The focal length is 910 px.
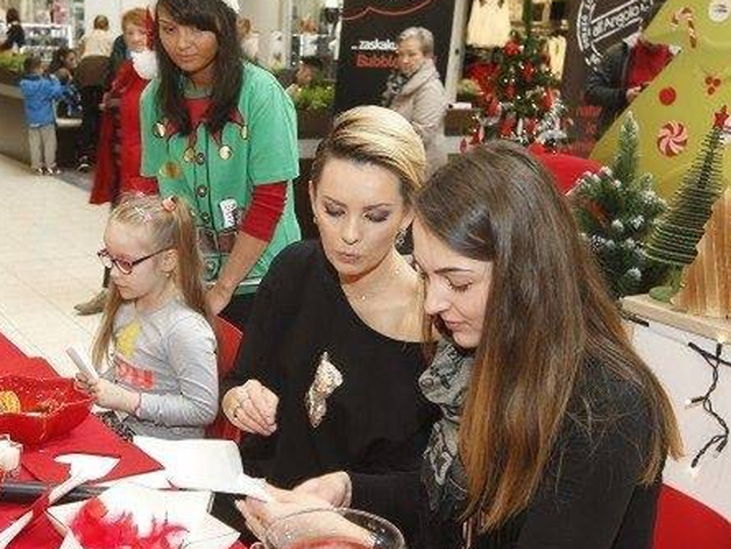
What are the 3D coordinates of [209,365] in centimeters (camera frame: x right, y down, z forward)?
(-40, 23, 226)

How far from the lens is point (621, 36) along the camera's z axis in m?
7.13

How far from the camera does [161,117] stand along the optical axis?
283 cm

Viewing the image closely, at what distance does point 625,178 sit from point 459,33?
7.09m

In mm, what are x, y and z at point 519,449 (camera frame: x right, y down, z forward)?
(219, 250, 1303)

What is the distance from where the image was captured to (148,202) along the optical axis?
7.62 feet

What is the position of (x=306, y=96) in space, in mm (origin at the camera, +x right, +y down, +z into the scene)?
(-497, -1463, 7569)

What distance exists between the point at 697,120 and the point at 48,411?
2080 mm

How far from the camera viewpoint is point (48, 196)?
29.6ft

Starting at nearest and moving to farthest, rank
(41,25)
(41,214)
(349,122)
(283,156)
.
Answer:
(349,122) → (283,156) → (41,214) → (41,25)

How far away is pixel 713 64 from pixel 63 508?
7.34ft

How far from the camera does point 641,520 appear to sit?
1.36m

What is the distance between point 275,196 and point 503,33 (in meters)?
8.37

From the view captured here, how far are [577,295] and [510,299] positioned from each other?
100mm

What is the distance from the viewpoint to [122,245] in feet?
7.26

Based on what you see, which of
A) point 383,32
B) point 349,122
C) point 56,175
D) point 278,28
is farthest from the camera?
point 278,28

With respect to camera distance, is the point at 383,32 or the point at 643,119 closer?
the point at 643,119

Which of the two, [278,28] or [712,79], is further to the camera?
[278,28]

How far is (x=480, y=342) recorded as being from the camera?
4.43ft

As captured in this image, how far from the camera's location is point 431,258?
136 cm

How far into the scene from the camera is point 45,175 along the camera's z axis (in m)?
10.3

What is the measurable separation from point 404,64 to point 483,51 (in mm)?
4293

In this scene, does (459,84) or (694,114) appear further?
(459,84)
